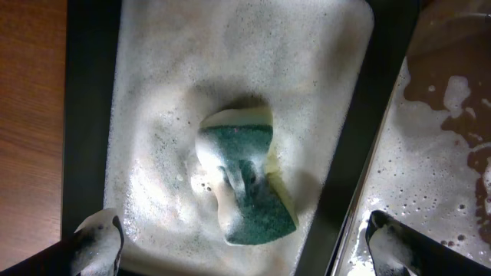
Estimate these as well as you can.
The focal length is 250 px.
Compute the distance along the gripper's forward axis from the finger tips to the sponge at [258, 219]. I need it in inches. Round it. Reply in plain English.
The approach depth from the fingertips to the sponge at [258, 219] is about 2 in.
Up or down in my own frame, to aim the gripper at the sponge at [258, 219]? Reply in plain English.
In the gripper's frame, pointing straight at the sponge at [258, 219] requires the gripper to move down.
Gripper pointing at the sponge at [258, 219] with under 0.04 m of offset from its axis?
No.
